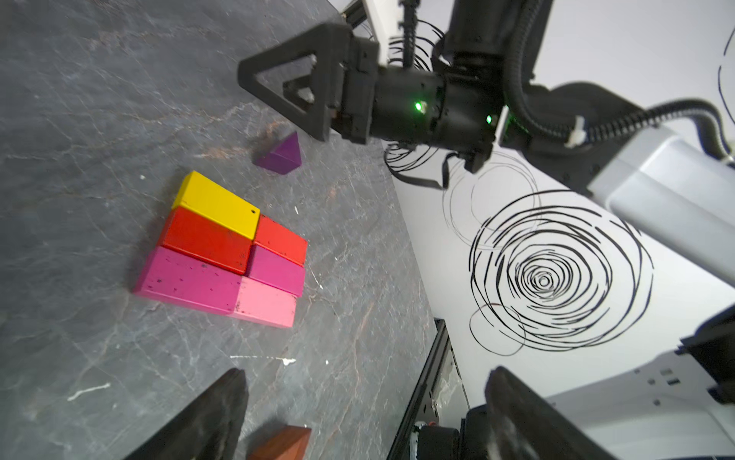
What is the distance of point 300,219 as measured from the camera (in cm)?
30.5

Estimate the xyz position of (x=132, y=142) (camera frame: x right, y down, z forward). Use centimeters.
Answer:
(-16.2, -5.9, 17.9)

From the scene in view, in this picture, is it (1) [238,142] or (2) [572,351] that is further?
(2) [572,351]

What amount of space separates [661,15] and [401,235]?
53.6cm

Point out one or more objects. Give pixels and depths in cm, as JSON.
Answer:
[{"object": "purple wedge", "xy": [280, 154], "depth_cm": 26.1}, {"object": "brown wedge", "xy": [283, 444], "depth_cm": 19.9}, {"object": "yellow brick", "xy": [217, 208], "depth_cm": 20.5}]

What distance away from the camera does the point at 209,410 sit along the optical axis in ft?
0.24

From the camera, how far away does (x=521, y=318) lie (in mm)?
577

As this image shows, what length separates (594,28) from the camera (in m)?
0.45

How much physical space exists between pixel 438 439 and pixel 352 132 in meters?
0.40

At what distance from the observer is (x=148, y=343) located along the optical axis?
161 mm

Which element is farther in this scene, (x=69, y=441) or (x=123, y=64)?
(x=123, y=64)

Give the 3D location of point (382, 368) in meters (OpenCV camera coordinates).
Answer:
(0.026, 0.186, 0.375)

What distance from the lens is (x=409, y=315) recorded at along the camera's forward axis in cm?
49.4

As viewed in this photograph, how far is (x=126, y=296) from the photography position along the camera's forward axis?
0.16 metres

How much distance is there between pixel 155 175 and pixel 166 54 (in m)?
0.10

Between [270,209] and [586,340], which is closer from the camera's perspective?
[270,209]

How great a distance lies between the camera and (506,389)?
8.1cm

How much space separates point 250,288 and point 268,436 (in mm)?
115
